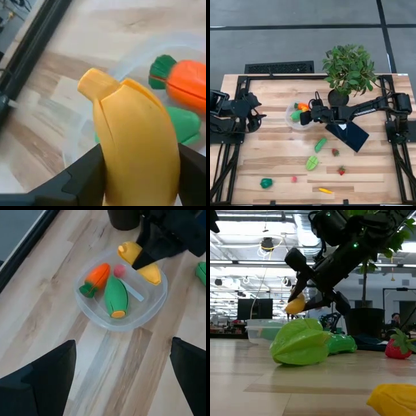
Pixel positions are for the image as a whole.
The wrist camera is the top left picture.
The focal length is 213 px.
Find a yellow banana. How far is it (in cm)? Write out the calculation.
Position in the image: (135, 143)
Edges: (103, 152), (177, 142)
Size in pixels = sqrt((177 - 103)**2 + (152 - 142)**2) = 75 px
Physical size ~ 2.9 cm
Distance from the camera = focal length * physical size / size in pixels = 213 * 2.9 / 75 = 8.2 cm
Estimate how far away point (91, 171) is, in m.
0.074
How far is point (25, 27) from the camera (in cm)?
52.6
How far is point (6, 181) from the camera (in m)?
0.334
